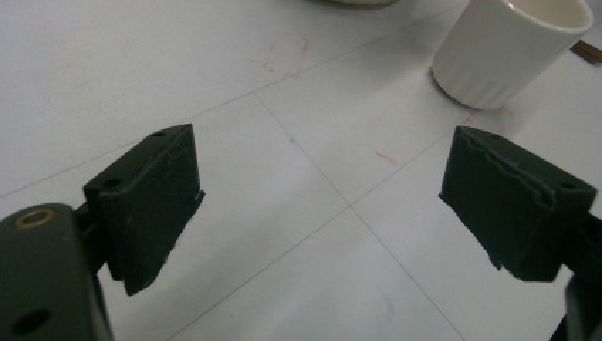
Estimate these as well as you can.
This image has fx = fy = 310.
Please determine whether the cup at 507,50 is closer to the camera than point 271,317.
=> no
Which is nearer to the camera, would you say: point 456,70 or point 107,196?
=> point 107,196
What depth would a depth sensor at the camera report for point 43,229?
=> 2.4 inches
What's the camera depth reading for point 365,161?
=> 7.2 inches
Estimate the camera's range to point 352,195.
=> 6.6 inches
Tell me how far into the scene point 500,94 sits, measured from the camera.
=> 8.0 inches
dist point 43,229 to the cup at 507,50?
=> 8.8 inches
